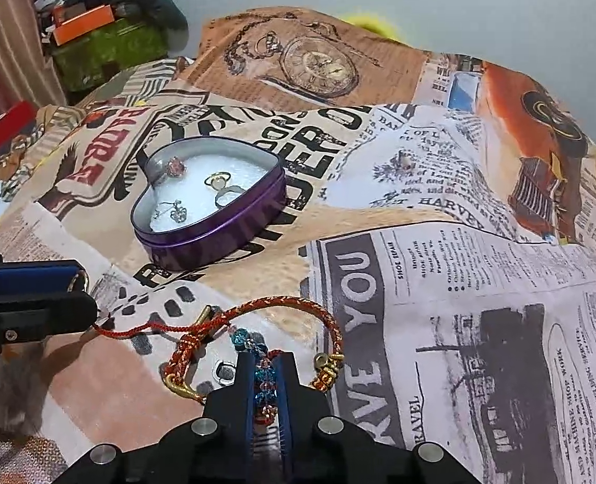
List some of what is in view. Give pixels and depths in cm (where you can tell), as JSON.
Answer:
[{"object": "small silver ring", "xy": [224, 371]}, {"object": "purple heart-shaped tin", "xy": [217, 245], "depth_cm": 18.7}]

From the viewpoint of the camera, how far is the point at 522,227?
0.214 m

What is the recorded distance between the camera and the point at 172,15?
3.969 feet

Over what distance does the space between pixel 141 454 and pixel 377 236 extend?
143 mm

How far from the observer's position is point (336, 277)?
14.5cm

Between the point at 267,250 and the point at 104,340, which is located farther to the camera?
the point at 267,250

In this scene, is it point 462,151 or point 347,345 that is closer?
point 347,345

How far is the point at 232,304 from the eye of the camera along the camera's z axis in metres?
0.136

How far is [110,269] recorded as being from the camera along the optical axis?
7.45 inches

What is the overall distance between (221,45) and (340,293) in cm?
49.8

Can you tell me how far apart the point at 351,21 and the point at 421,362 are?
1.362 meters

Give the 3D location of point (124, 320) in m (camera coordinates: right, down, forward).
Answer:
(-0.078, 0.034, 0.127)

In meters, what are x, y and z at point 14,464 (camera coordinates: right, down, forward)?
(-0.108, 0.083, 0.064)

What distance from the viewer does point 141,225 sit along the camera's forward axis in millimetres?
180

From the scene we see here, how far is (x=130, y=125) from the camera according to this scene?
28.5cm

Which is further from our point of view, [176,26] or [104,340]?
[176,26]

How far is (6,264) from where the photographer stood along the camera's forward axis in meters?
0.100

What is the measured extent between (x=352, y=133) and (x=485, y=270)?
17.2 cm
